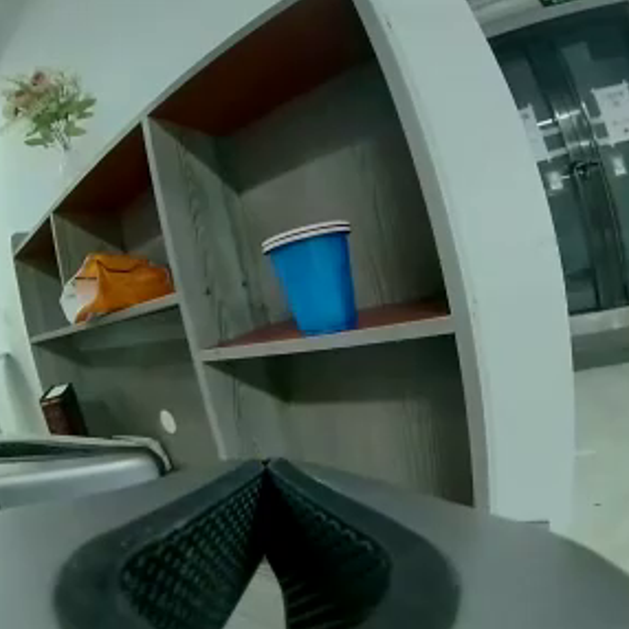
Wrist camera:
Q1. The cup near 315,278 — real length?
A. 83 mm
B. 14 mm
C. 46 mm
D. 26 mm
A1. A

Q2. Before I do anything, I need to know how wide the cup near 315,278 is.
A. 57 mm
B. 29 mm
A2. A

